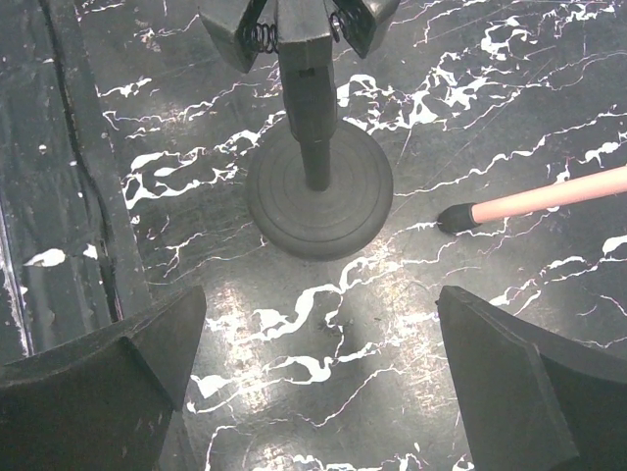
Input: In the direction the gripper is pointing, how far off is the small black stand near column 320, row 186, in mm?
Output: 141 mm
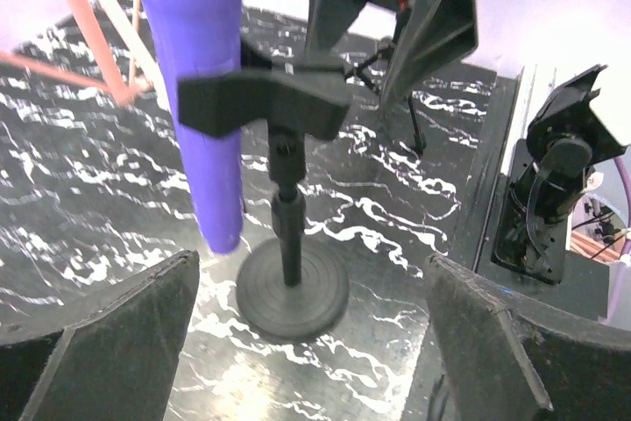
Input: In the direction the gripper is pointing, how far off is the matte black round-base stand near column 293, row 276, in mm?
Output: 93 mm
